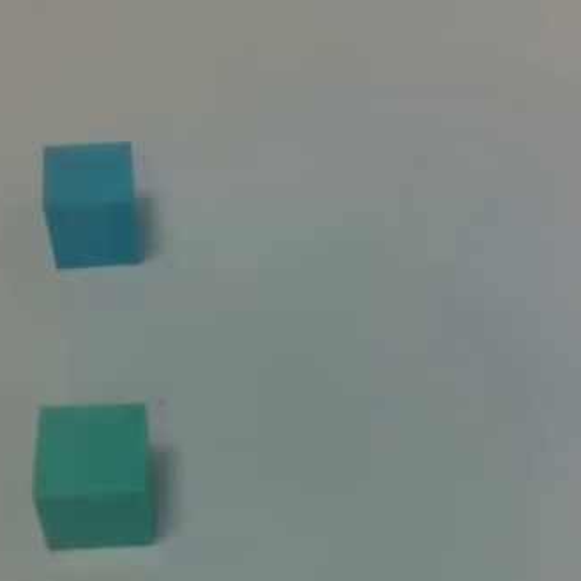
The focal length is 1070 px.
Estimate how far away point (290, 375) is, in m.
0.472
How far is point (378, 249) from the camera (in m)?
0.525
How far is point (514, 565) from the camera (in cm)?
41.4
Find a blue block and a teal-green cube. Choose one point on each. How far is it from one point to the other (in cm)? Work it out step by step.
Blue block: pixel (87, 177), depth: about 48.3 cm
Teal-green cube: pixel (90, 458), depth: about 38.8 cm
Difference in the image plane: about 12.4 cm
Depth difference = 48.3 - 38.8 = 9.5 cm
Distance = sqrt(difference in the image plane^2 + depth difference^2) = sqrt(12.4^2 + 9.5^2) = 15.6 cm
